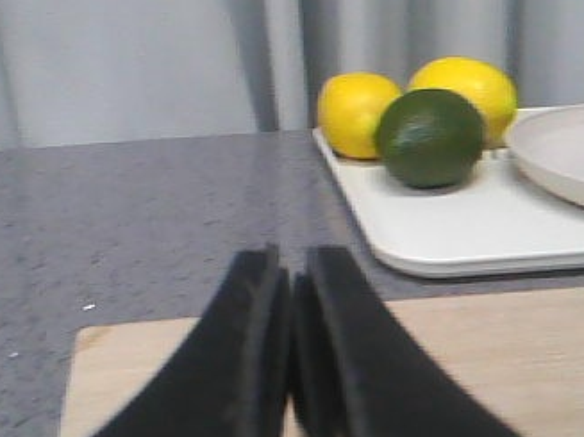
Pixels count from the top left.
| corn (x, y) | Corn not visible |
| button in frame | No |
| the plate seen at (x=575, y=148) distance from lens | 25.7 inches |
| 3D distance between the spot at (x=283, y=296) and the tray seen at (x=504, y=230) | 16.7 inches |
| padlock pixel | Padlock not found |
